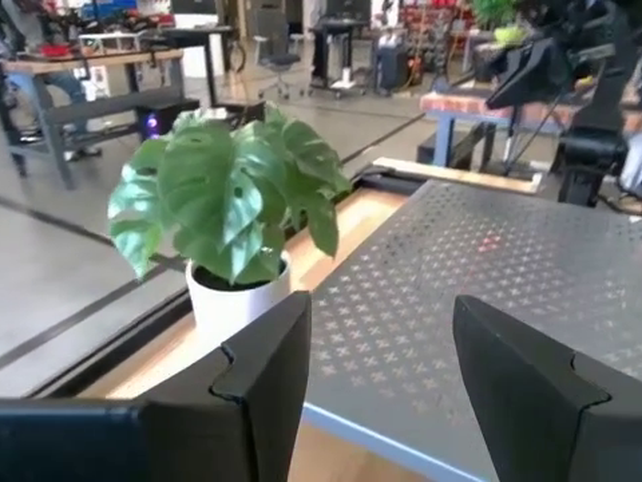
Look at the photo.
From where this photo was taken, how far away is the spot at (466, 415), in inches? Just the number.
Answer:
8.1
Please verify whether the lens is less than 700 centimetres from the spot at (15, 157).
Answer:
Yep
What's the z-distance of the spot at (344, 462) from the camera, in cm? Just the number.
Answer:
33.2
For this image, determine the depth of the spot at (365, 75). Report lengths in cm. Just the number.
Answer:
516.0
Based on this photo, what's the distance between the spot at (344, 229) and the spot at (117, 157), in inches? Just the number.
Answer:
153.5
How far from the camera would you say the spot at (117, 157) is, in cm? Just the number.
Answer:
403.7
